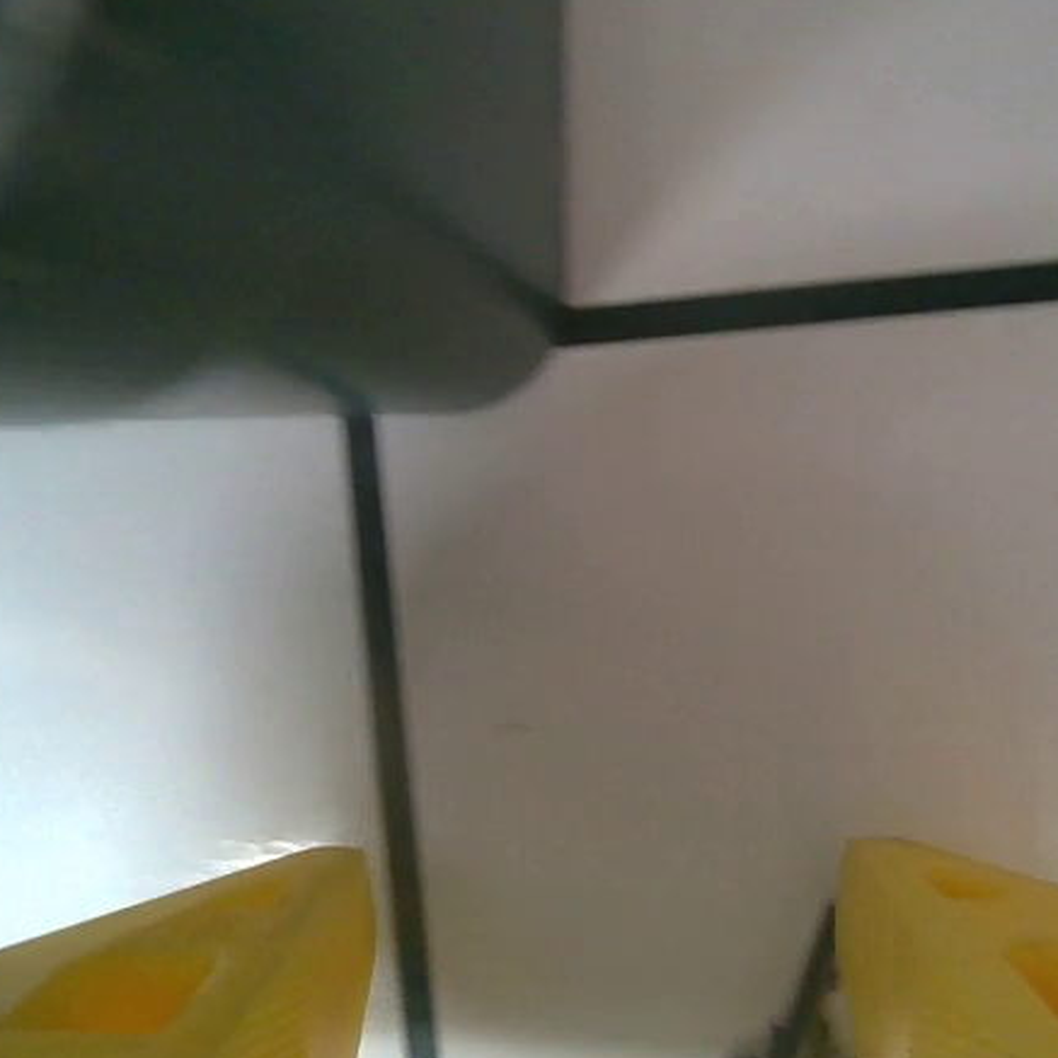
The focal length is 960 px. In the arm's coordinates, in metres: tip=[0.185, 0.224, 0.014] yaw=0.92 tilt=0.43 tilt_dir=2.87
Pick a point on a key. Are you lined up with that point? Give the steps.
Key: pixel (783, 1051)
Going straight down, the gripper lands at: (614, 865)
Offset right in the image ≈ 0.018 m
Offset up in the image ≈ -0.020 m
Image right, in the arm's axes = (cos(yaw), sin(yaw)) = (cos(0.92), sin(0.92)) = (0.606, 0.796)
Image up, in the arm's axes = (-sin(yaw), cos(yaw)) = (-0.796, 0.606)
Move = offset right × image right + offset up × image up = 0.018 × (0.606, 0.796) + (-0.020) × (-0.796, 0.606) = (0.027, 0.002) m
Target = tip + move = (0.185, 0.224) + (0.027, 0.002) = (0.212, 0.226) m
Length of the move = √(0.027² + 0.002²) = 0.027 m
Lined up (within 0.02 m)? 0.027 ≥ 0.02, so no
